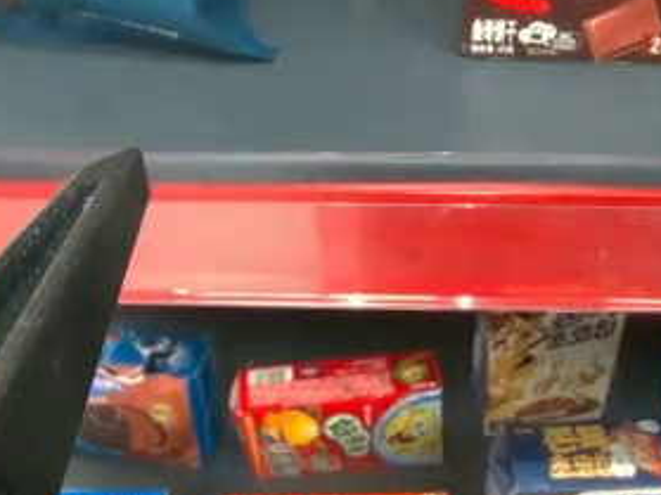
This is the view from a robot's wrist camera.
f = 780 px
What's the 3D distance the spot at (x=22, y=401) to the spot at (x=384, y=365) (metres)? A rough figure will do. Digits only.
0.48
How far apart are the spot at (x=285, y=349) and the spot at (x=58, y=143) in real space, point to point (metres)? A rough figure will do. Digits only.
0.37
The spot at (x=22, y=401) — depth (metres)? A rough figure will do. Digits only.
0.09
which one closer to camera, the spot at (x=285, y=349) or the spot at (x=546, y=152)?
spot at (x=546, y=152)
